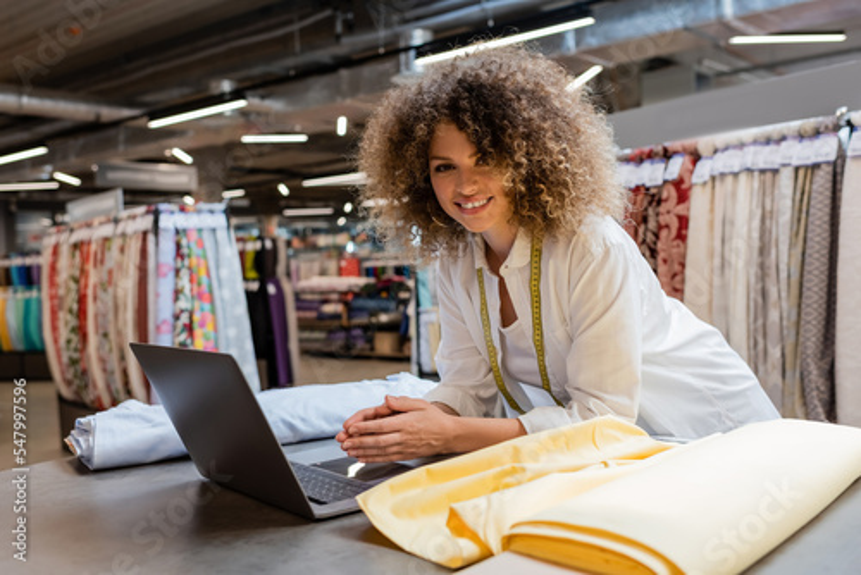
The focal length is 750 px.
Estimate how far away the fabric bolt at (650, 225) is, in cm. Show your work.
Opposite edges: (657, 186), (653, 270)
Real span ≈ 36.7 cm
Span in the image = √((657 − 653)² + (270 − 186)²) = 84 px
Depth = focal length × real span / span in the image = 750 × 36.7 / 84 = 327.7 cm
